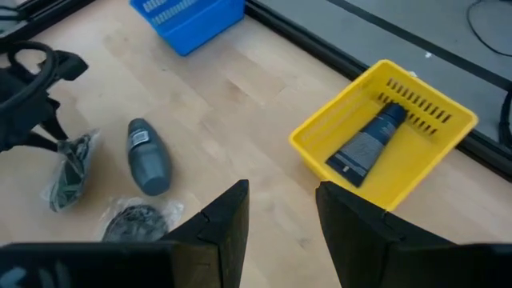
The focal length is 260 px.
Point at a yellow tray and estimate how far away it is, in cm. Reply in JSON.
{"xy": [440, 122], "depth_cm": 27.8}
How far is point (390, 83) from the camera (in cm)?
29.6
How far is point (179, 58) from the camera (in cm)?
40.8
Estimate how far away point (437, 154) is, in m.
0.243
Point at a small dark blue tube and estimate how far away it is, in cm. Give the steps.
Pixel: (353, 160)
Edge pixels: (341, 175), (399, 104)
Apparent size = √((399 − 341)² + (175 − 104)²) = 92 px
True size ≈ 10.6 cm
Distance = focal length × true size ÷ apparent size = 260 × 10.6 ÷ 92 = 30.0 cm
